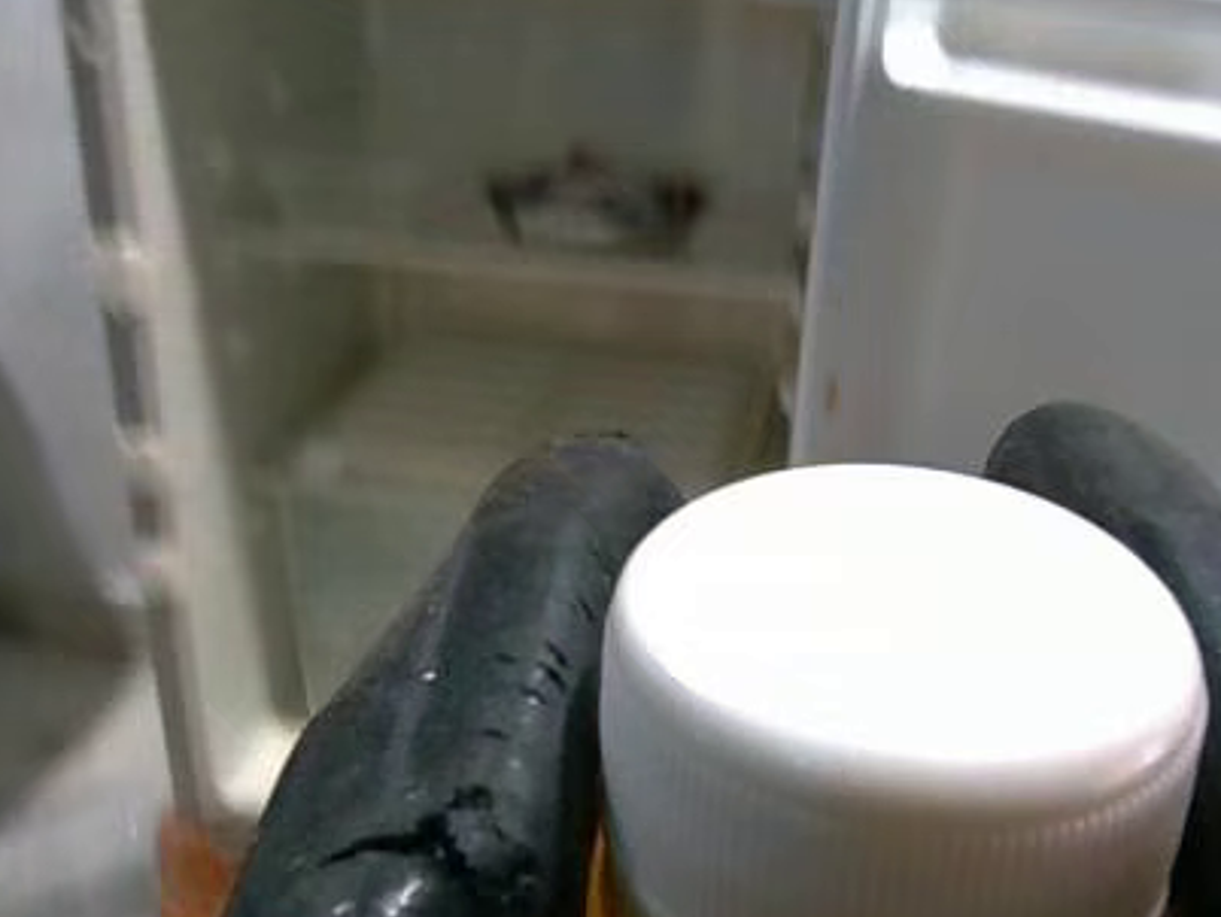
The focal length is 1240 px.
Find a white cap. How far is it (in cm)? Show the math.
Location: (903, 696)
Edges: (606, 748), (1181, 830)
Size in the image = sqrt((1181 - 606)^2 + (830 - 748)^2) = 581 px
Physical size ≈ 2.8 cm
Depth = focal length * physical size / size in the image = 1240 * 2.8 / 581 = 6.0 cm
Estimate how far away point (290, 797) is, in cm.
6.0
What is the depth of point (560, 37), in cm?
99.5
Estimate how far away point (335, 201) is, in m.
0.808
